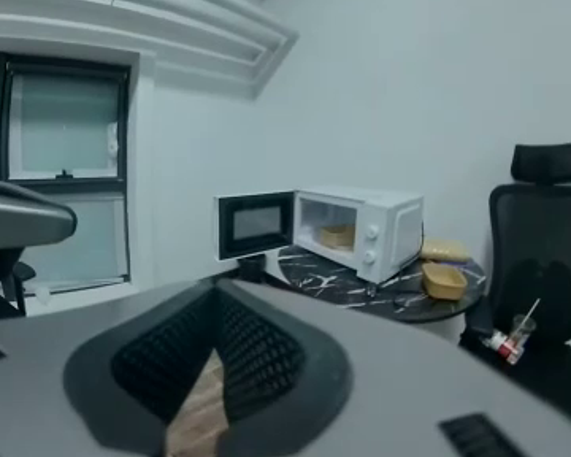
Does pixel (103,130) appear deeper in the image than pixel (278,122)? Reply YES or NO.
NO
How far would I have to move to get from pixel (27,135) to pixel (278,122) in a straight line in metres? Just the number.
1.86
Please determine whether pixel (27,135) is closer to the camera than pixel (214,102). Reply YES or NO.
YES
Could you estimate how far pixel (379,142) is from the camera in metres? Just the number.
1.33
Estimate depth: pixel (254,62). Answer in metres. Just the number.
1.75
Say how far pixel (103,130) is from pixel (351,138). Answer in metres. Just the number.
1.70
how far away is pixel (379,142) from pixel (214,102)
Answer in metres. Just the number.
1.21
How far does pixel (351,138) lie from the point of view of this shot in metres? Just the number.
1.44
